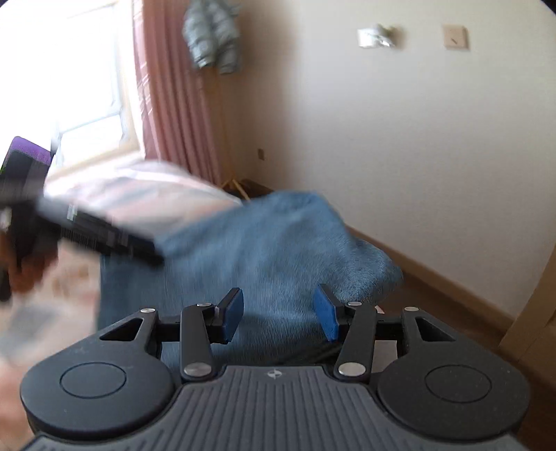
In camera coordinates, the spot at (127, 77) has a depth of 1.9 m.
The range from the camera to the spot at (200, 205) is 0.5 m.
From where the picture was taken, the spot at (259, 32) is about 1.3 m away.
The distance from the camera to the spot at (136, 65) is 1.3 m.
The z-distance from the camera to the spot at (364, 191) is 1.3 m.
